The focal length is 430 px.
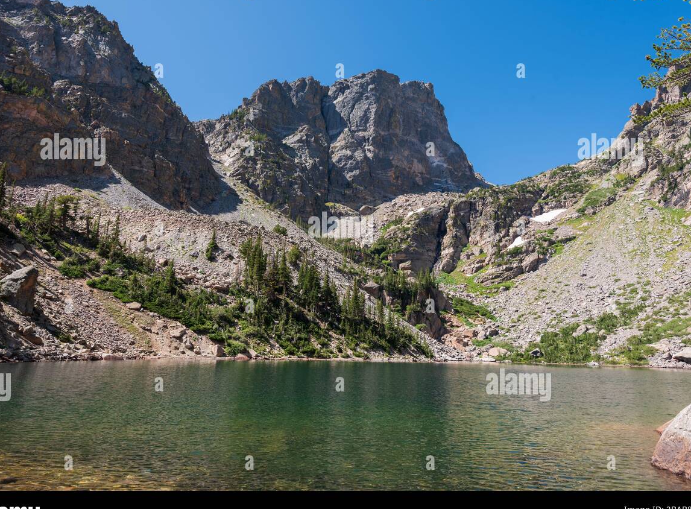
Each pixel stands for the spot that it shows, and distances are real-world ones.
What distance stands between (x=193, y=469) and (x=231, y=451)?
9.26ft

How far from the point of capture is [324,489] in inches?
577

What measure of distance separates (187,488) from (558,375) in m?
74.5

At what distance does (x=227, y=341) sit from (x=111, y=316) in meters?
18.9

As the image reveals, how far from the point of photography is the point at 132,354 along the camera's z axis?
59165 mm

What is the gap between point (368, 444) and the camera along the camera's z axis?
21465 millimetres

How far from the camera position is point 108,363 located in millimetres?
50465

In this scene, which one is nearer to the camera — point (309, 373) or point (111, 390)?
point (111, 390)

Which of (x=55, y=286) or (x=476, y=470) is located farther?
(x=55, y=286)

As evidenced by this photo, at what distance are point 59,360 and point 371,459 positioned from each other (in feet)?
146

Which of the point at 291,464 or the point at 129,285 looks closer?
the point at 291,464

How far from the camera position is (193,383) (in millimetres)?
38765

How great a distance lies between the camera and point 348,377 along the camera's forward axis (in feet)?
176

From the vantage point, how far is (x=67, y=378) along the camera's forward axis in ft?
116

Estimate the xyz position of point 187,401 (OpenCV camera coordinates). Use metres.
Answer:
(-11.12, 10.39, 29.79)

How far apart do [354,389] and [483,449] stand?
22.6m

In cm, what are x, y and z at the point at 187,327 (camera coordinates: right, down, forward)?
(-2703, 1244, 7245)

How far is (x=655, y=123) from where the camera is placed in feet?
60.5

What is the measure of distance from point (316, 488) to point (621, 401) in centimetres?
3822

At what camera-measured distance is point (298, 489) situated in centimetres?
1447
